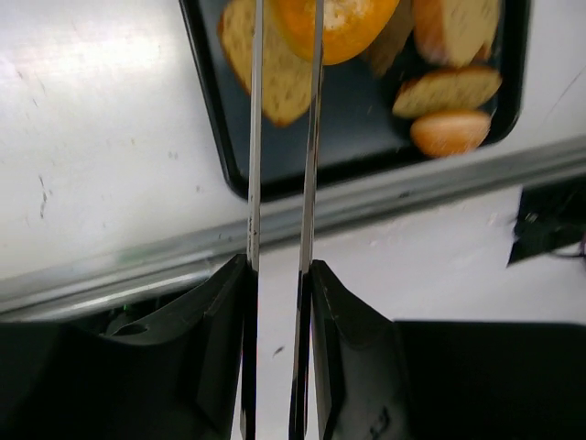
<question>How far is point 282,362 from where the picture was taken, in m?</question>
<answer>0.48 m</answer>
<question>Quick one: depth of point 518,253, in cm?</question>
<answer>52 cm</answer>
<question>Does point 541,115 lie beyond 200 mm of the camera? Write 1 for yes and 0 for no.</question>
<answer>1</answer>
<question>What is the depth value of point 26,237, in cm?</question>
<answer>33 cm</answer>
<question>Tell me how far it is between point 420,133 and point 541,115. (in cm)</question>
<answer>20 cm</answer>
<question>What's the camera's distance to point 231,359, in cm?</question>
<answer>10 cm</answer>
